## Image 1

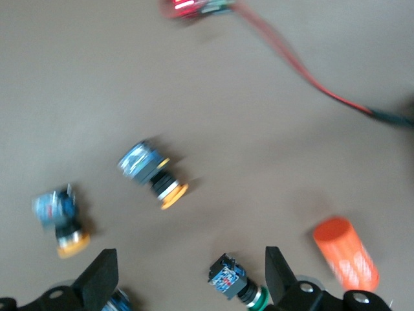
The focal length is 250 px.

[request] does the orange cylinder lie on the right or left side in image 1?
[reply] right
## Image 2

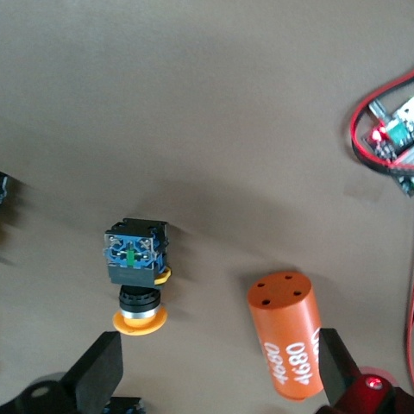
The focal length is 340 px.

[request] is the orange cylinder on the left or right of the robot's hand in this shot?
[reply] right
